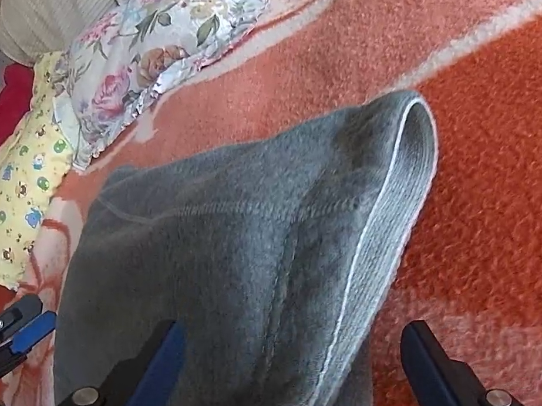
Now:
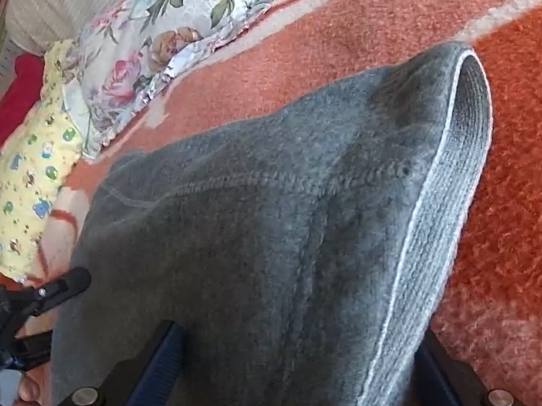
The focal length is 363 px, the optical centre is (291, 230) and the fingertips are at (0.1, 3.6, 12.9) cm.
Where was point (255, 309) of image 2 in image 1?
[243, 310]
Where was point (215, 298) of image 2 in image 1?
[211, 303]
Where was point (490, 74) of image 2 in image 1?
[444, 107]
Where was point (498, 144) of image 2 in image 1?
[446, 170]
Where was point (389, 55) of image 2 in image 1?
[359, 83]
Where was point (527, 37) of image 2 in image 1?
[481, 69]
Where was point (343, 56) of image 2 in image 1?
[319, 82]
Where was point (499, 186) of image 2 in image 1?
[444, 207]
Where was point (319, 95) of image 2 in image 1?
[293, 134]
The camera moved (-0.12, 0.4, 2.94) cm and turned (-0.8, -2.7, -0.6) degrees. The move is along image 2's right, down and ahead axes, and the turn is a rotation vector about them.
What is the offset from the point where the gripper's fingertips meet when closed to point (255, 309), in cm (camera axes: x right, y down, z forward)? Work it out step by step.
In image 1: (243, 310)
Lens distortion: small
With the camera's turn undone = (243, 310) rotated by (0.8, 2.7, 0.6) degrees = (260, 304)
Parallax in x = 260 − 255 = 5 px, too small to triangulate
Estimated depth ≈ 9.9 cm
Right of the camera = (x − centre x) × depth ÷ focal length = (255 − 291) × 9.9 ÷ 363 = -1.0 cm
Down from the camera = (y − centre y) × depth ÷ focal length = (309 − 230) × 9.9 ÷ 363 = 2.2 cm
From the fingertips = (right, down, depth) − fingertips = (-1.0, 2.2, 9.9) − (0.1, 3.6, 12.9) = (-1.1, -1.4, -3.0) cm
Would closing now pinch that exact spot? no
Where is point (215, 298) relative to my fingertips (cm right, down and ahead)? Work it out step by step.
In image 1: (211, 303)
Lens distortion: small
With the camera's turn undone = (211, 303) rotated by (0.8, 2.7, 0.6) degrees = (228, 296)
Parallax in x = 228 − 215 = 13 px
Pixels from centre = 228 − 291 = -63 px
Depth = (focal length × move right − pixels from centre × move ahead) ÷ parallax = (363 × (-0.12) − (-63) × 2.94) ÷ 13 = (-43.56 − (-185.22)) ÷ 13 = 141.66 ÷ 13 = 10.9 cm
Right of the camera = (x − centre x) × depth ÷ focal length = (215 − 291) × 10.9 ÷ 363 = -2.3 cm
Down from the camera = (y − centre y) × depth ÷ focal length = (298 − 230) × 10.9 ÷ 363 = 2.0 cm
From the fingertips = (right, down, depth) − fingertips = (-2.3, 2.0, 10.9) − (0.1, 3.6, 12.9) = (-2.4, -1.6, -2.0) cm
Would closing now pinch that exact spot? no
